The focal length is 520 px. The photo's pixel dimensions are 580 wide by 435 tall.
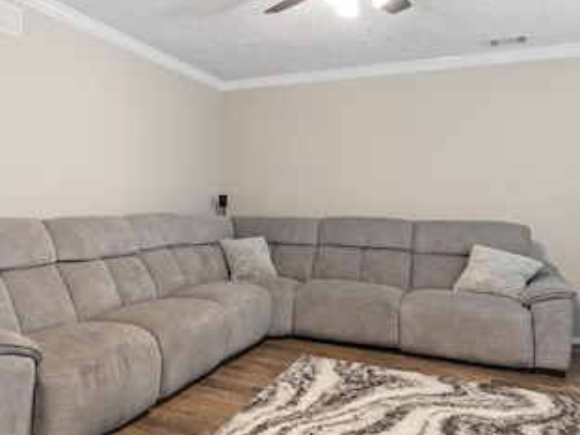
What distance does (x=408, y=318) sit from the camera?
4182mm

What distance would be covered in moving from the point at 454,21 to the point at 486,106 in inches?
47.7

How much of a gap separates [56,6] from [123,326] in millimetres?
2252

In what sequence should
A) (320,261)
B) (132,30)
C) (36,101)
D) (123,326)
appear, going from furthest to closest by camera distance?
1. (320,261)
2. (132,30)
3. (36,101)
4. (123,326)

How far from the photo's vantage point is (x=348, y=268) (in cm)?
492

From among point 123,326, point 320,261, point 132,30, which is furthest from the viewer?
point 320,261

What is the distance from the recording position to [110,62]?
13.2 feet

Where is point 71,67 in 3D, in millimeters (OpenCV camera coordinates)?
(-1613, -1105, 3582)

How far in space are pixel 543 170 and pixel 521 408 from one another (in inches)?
93.9

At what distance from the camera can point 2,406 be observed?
6.06 ft

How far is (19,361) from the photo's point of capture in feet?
6.23

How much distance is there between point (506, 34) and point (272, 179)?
8.24 ft

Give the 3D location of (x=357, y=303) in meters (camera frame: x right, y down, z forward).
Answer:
(0.49, 0.67, 4.31)

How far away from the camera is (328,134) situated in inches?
216

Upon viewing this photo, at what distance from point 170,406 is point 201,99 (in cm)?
348

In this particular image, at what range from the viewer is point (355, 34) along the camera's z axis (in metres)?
4.27

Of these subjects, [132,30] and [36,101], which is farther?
[132,30]

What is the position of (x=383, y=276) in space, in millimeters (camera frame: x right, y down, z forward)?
(771, 500, 4843)

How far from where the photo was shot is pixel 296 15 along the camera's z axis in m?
3.78

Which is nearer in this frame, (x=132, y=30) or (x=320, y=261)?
(x=132, y=30)

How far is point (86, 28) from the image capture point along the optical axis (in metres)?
3.68

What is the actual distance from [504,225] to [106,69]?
3.50m

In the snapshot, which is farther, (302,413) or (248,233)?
(248,233)
